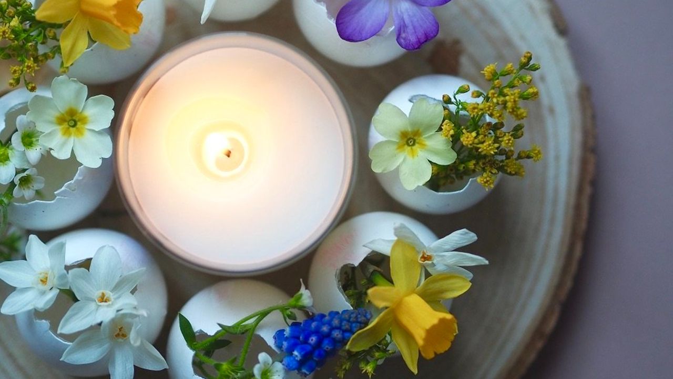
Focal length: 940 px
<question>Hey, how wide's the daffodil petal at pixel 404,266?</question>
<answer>0.3 inches</answer>
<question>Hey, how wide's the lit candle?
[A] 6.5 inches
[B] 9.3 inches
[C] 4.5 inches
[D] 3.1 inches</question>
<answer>[D]</answer>
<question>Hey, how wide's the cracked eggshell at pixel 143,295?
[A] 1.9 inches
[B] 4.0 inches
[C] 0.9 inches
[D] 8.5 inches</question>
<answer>[A]</answer>
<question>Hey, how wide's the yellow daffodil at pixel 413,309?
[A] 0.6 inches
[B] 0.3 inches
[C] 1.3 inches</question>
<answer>[C]</answer>
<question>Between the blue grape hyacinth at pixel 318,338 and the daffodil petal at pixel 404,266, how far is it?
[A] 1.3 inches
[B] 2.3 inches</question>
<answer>[A]</answer>
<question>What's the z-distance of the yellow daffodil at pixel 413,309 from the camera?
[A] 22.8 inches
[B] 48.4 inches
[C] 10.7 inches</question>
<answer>[C]</answer>
